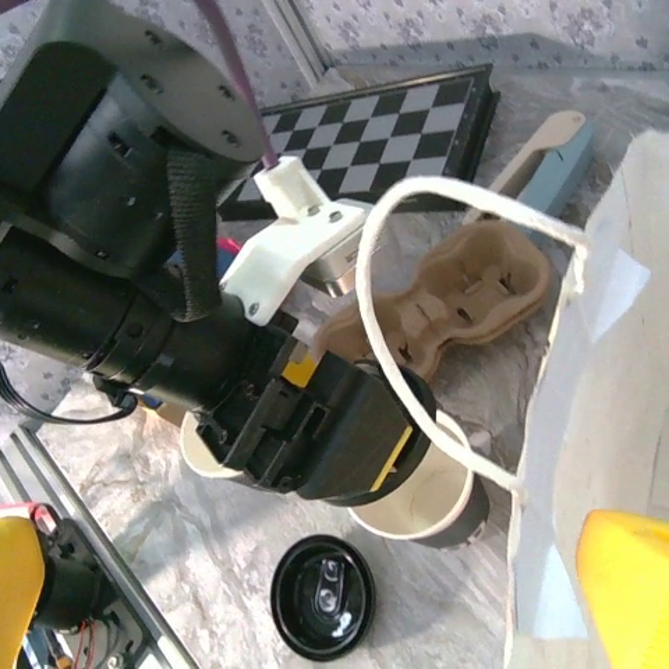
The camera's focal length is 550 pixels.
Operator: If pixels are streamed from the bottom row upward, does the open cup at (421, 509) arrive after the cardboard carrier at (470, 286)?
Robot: No.
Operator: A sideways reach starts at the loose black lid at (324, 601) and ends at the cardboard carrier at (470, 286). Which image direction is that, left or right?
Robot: Right.
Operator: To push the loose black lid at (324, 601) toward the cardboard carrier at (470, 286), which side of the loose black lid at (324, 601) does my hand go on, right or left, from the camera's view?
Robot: Left.
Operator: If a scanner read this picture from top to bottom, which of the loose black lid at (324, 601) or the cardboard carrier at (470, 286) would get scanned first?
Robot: The cardboard carrier.
